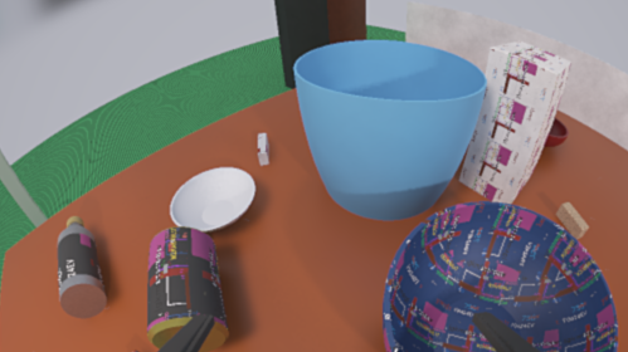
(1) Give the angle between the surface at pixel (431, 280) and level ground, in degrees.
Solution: 45
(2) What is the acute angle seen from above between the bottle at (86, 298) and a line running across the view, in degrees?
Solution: 51
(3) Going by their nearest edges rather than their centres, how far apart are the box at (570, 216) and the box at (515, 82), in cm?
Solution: 7
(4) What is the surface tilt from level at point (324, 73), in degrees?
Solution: 87
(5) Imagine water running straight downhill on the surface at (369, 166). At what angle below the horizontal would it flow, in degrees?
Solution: 84
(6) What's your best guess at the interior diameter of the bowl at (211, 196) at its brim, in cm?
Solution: 11
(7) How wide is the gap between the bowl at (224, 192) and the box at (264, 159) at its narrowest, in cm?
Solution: 5
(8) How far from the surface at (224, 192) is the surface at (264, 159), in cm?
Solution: 8
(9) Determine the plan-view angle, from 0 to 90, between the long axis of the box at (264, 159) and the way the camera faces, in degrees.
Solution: 4
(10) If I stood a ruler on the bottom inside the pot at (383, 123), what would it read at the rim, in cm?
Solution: 16
